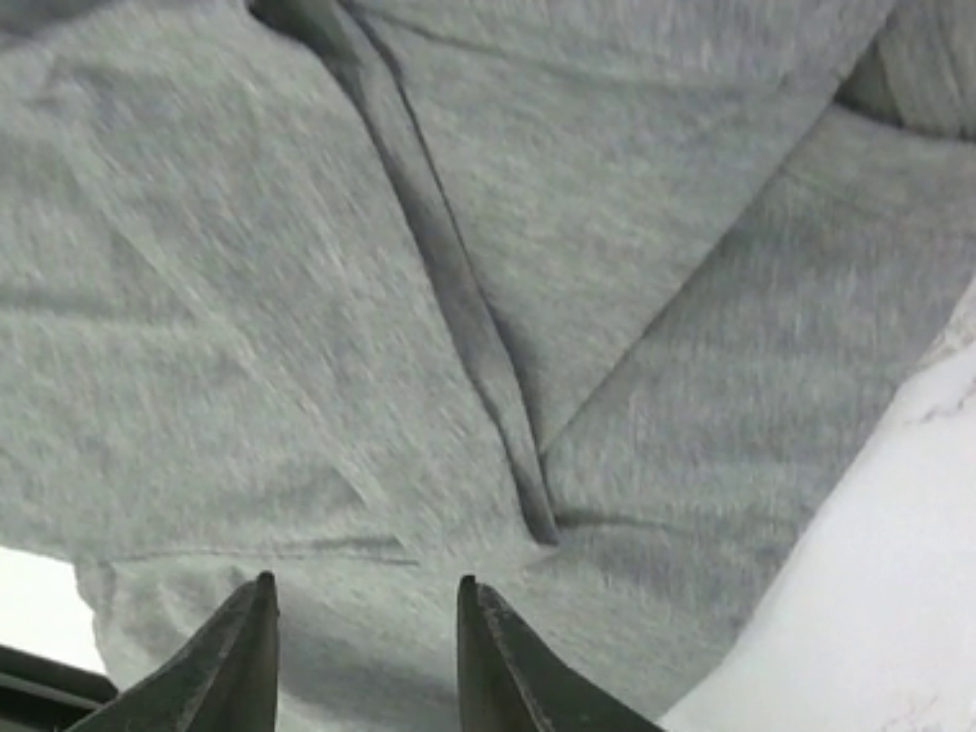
Say how far the tool tip is from the grey cloth located at column 368, row 224. I need it in cm. Answer in JSON.
Answer:
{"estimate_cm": 11.9}
